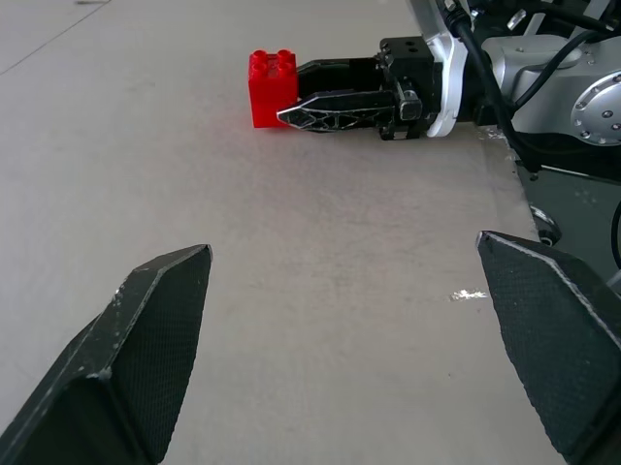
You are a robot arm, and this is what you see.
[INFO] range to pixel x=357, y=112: 0.25 m.
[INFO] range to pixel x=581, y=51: 0.24 m.
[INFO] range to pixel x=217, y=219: 0.22 m.
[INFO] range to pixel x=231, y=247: 0.20 m.
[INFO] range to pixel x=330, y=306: 0.18 m.
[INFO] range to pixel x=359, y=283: 0.19 m.
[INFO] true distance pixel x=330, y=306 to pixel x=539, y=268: 0.12 m.
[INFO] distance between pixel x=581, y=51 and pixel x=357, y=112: 0.15 m.
